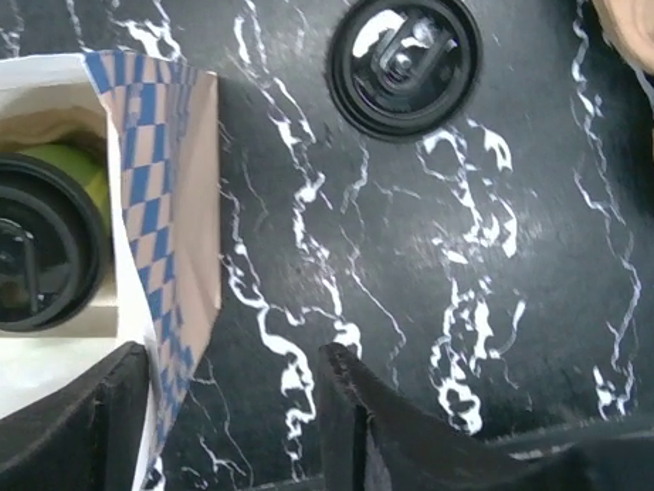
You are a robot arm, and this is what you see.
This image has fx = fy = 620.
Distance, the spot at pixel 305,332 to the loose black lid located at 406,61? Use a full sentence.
From the spot at pixel 305,332 to the loose black lid located at 406,61 it is 0.180m.
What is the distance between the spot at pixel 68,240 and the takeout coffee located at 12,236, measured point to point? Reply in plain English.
Straight-line distance, the spot at pixel 68,240 to the takeout coffee located at 12,236: 0.025m.
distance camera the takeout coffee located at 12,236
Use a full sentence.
From the lens, the takeout coffee located at 12,236 is about 0.264m away.
